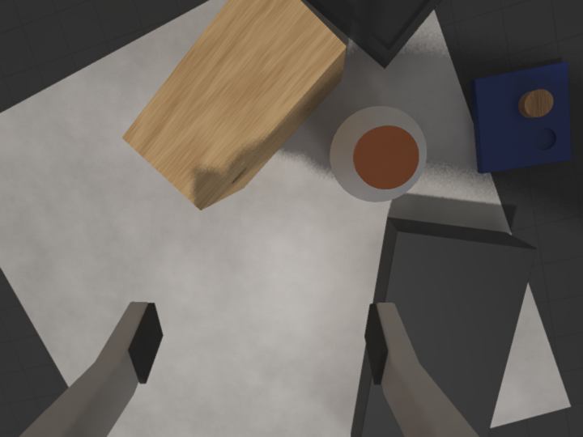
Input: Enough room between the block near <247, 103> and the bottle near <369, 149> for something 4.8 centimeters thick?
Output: no
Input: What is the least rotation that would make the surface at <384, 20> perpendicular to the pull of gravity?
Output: 0°
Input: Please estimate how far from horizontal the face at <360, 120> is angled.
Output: 59°
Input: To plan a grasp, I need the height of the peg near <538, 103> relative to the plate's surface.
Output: 0.9 centimeters
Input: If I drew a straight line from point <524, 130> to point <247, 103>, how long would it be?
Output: 20.3 centimeters
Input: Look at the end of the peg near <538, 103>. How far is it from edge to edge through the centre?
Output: 1.8 centimeters
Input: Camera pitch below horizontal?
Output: 77°
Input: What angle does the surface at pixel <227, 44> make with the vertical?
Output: 90°
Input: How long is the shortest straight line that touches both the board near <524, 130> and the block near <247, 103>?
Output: 9.3 centimeters
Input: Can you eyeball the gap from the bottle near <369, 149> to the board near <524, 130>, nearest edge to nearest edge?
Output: 5.4 centimeters
